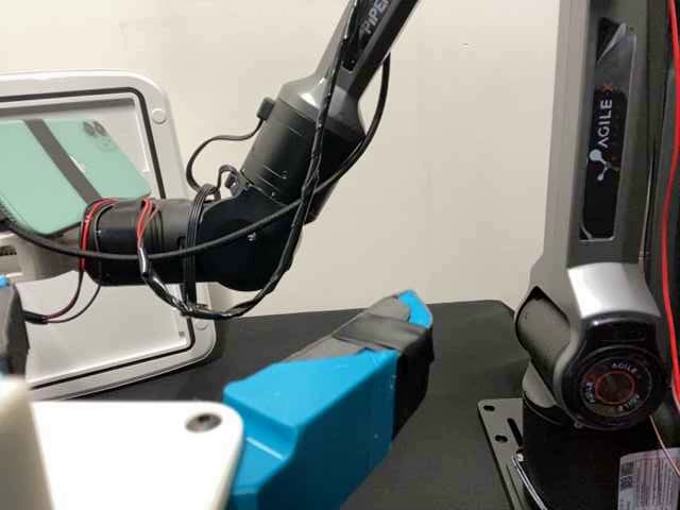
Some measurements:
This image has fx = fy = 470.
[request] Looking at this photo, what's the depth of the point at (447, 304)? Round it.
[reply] 29 inches.
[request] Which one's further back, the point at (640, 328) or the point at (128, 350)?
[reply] The point at (128, 350).
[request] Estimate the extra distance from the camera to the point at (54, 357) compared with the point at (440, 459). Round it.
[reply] 6 inches.
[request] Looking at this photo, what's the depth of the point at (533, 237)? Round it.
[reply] 28 inches.
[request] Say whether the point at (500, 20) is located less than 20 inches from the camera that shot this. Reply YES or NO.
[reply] NO.
